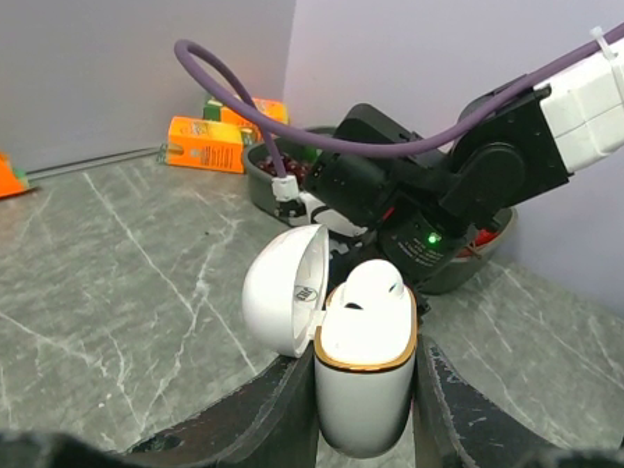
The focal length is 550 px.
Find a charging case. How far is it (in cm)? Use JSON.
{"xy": [361, 329], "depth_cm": 12.3}
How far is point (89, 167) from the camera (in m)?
0.713
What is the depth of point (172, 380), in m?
0.461
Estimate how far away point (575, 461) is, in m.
0.034
